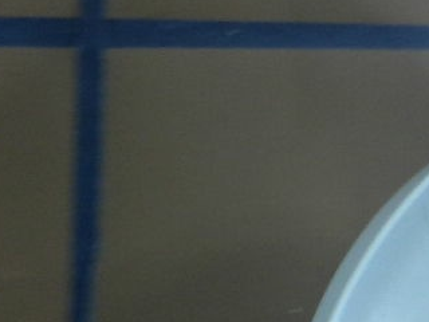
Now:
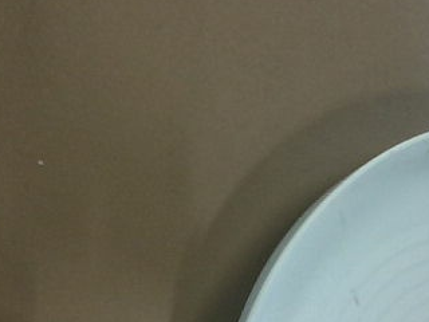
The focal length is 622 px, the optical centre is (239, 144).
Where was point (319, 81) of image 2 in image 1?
out of view
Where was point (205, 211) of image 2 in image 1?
out of view
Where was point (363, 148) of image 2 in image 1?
out of view
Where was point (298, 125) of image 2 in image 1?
out of view
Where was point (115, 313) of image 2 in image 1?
out of view
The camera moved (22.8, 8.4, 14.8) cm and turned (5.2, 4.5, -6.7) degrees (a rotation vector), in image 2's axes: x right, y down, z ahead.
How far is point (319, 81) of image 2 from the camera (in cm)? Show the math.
Same point in image 1: out of view, so can't triangulate
Depth by eye ≈ 20.1 cm
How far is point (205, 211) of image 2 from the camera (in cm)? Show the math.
Same point in image 1: out of view, so can't triangulate
Depth by eye ≈ 18.8 cm
